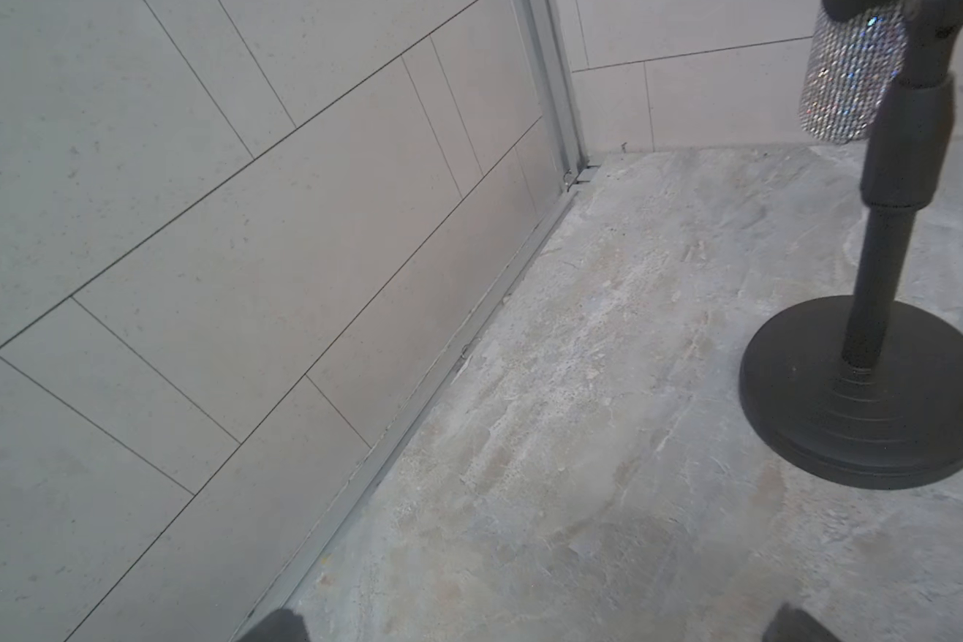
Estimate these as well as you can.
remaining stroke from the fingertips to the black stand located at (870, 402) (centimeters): 13.9
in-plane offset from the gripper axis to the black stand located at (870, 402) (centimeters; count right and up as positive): (+16.1, -4.4)
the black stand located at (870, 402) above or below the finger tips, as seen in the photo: above
